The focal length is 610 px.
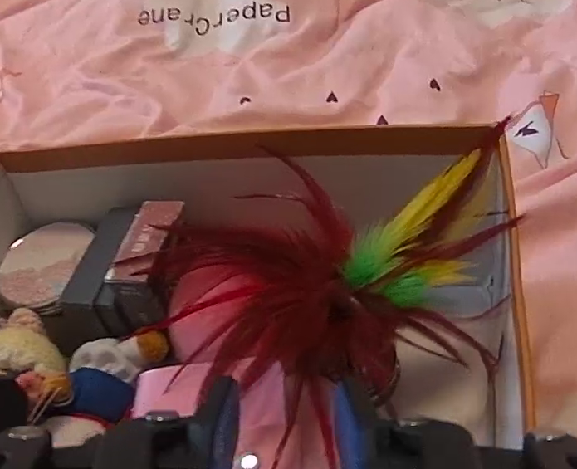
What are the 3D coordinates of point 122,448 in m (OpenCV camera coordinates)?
(-0.024, 0.031, 0.085)

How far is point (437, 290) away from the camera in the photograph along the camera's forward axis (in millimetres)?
260

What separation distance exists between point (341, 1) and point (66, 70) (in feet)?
1.014

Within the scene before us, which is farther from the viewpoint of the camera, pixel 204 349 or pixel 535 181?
pixel 535 181

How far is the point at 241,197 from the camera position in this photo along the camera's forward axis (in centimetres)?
33.4

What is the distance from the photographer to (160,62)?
60.7 centimetres

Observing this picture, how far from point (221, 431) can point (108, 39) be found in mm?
608

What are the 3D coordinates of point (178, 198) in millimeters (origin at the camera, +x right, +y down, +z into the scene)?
(-62, -20, 346)

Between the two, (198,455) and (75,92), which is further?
(75,92)

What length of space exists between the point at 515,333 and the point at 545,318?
0.388ft

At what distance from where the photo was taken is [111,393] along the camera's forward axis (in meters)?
0.279

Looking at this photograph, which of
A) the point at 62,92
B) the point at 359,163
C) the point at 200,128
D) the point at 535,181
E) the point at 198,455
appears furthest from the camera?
the point at 62,92

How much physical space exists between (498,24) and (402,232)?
513 mm

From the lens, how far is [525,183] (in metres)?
0.421

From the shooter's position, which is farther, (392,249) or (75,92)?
(75,92)

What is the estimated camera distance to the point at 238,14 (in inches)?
25.28

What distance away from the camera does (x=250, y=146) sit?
31.6 cm

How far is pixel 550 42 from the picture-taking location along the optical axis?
0.638 metres

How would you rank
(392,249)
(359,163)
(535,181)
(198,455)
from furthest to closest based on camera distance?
(535,181) > (359,163) > (392,249) > (198,455)

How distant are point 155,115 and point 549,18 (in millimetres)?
497

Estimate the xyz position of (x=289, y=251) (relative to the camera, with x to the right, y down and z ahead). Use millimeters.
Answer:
(0, 8, 289)

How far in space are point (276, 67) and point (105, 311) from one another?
1.150 ft

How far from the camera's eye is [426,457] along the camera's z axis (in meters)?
0.086
